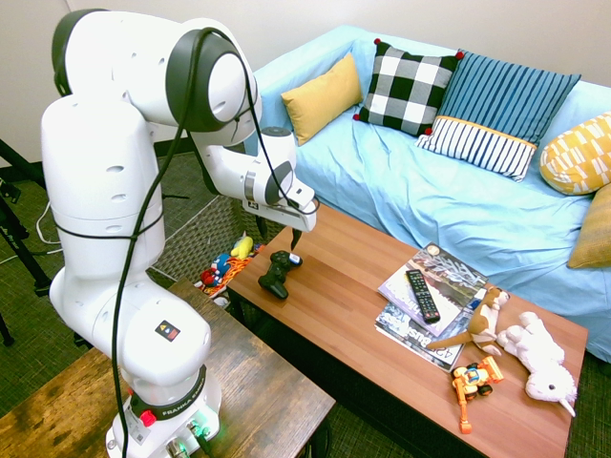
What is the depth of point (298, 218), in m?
0.923
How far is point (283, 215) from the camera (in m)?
0.939
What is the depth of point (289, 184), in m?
0.811
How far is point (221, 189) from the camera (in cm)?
78.9
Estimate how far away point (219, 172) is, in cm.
76.8
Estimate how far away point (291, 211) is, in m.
0.920
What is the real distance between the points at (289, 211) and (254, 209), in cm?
10.7
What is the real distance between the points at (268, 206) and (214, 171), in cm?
21.5
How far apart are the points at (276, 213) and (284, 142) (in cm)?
21.3
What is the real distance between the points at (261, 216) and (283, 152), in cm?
24.8
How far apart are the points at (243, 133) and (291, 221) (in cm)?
38.8
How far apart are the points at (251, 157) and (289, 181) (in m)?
0.095
